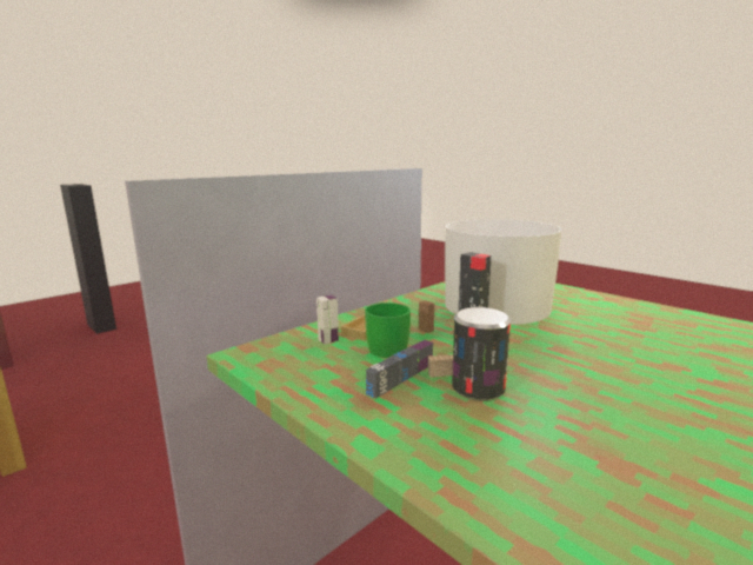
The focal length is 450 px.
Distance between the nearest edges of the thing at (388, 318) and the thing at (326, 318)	2 inches
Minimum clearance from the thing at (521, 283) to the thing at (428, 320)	4 inches
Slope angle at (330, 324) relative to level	90°
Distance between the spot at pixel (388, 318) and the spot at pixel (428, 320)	6 inches
